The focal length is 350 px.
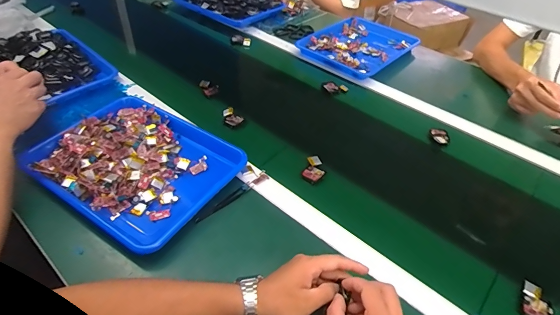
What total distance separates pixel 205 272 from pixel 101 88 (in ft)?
1.68

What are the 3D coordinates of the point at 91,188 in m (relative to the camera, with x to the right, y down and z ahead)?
(-0.294, 0.049, 0.539)

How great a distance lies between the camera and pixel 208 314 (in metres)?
0.40

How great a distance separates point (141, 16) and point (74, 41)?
61.6cm

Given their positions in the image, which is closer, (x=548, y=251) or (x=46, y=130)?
(x=46, y=130)

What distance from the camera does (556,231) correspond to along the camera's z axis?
3.135ft

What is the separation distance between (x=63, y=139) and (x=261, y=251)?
40.3 centimetres

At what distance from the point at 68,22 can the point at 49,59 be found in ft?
1.36

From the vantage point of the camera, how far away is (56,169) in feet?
1.86

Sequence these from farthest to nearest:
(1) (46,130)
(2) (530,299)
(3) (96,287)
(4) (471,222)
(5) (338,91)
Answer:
(4) (471,222) > (5) (338,91) > (1) (46,130) > (2) (530,299) > (3) (96,287)

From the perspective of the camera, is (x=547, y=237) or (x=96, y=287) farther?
(x=547, y=237)

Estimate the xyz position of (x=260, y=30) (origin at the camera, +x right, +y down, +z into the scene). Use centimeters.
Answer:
(-5.9, -38.1, 103.5)

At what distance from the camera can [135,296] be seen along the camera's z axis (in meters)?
0.40

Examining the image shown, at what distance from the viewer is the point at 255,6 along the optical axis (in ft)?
3.59

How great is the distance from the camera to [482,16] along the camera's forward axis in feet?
7.23

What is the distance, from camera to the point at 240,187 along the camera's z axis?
59.3 cm

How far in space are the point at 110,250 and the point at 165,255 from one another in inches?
3.15

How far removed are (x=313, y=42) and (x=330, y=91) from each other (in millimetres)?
226

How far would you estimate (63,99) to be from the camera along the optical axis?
739mm

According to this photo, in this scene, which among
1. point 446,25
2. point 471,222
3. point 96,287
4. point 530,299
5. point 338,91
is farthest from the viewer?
point 446,25

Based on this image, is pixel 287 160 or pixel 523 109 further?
pixel 523 109

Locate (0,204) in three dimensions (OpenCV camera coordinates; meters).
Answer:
(-0.421, 0.071, 0.521)

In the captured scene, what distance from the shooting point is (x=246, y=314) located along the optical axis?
405mm
